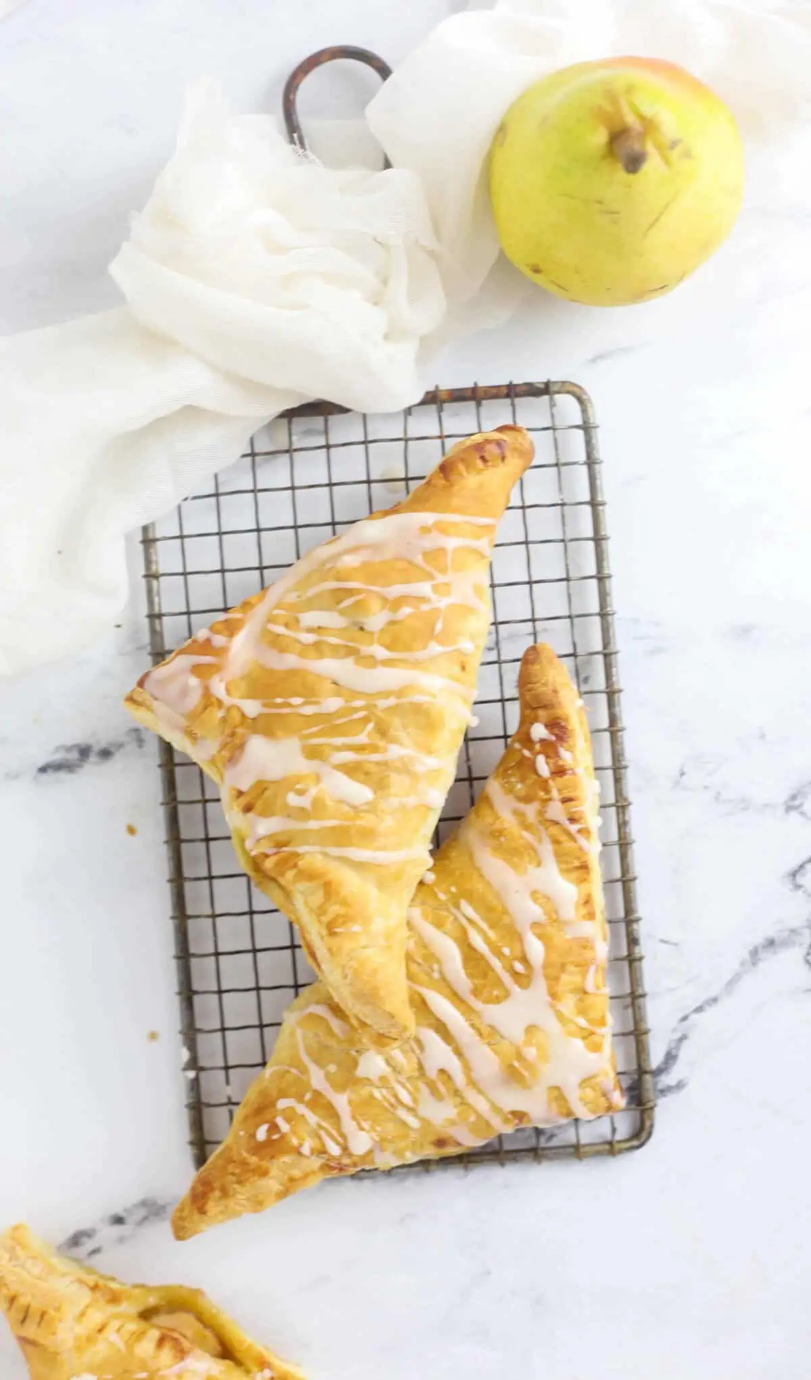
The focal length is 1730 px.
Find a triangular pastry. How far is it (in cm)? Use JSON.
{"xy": [349, 717], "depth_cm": 45.9}
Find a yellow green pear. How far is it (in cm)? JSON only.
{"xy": [614, 180], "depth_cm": 44.2}
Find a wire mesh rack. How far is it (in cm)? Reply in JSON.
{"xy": [528, 609], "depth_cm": 51.5}
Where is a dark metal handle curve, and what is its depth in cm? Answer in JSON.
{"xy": [312, 66], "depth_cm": 50.1}
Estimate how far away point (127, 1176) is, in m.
0.517
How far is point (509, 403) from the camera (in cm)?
51.2
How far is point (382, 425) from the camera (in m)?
0.514
